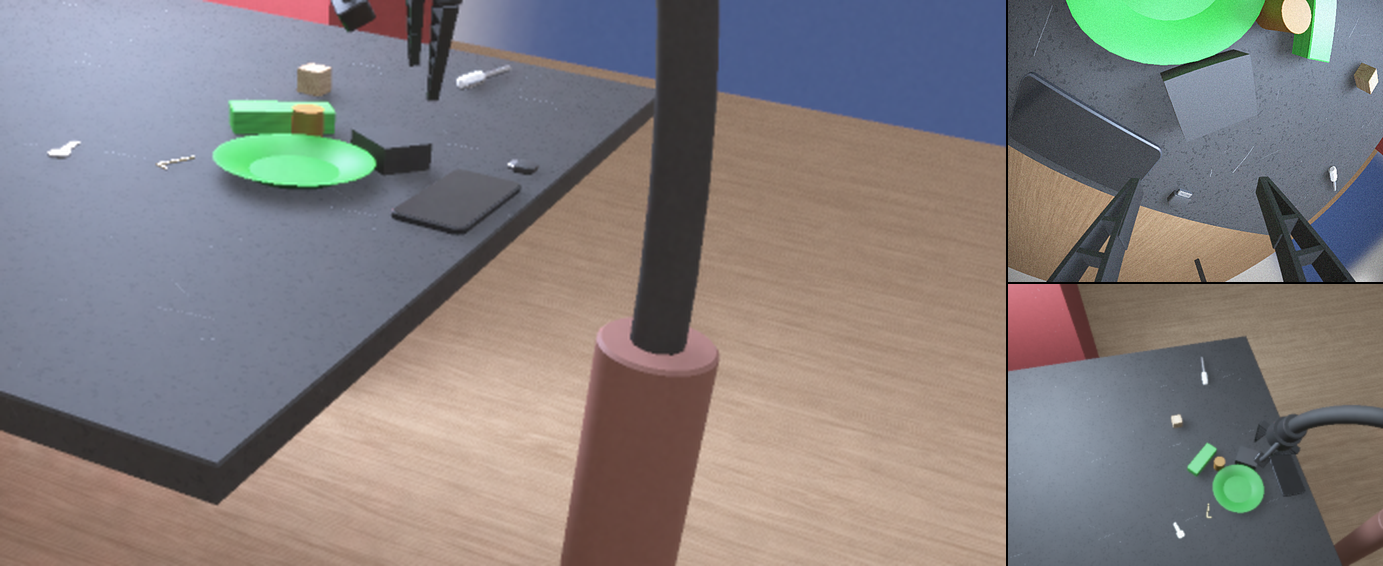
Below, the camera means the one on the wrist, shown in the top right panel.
- how far is the plug at [1179, 198] from the screwdriver at [1333, 176] in real life
Roughly is fine. Tell me briefly.
- Straight line: 337mm.
- What's the z-distance of the plug at [1179, 198] from the camera? Roughly is fine. Tell me briefly.
- It's roughly 230mm from the lens.
- What's the distance from my viewpoint to the block at [1211, 93]? Roughly is fine. Tell me briefly.
- Looks like 143mm.
- please estimate depth for the cylinder at [1285, 16]
Roughly is fine. Tell me briefly.
- It's about 109mm away.
- Tell me if the screwdriver at [1333, 176] is beyond 700mm from the camera. True or false?
- false
- Give me the range from the camera to the phone at [1078, 135]. Roughly is fine. Tell me briefly.
- Looks like 150mm.
- depth of the cube at [1366, 78]
Roughly is fine. Tell me briefly.
- It's roughly 193mm from the lens.
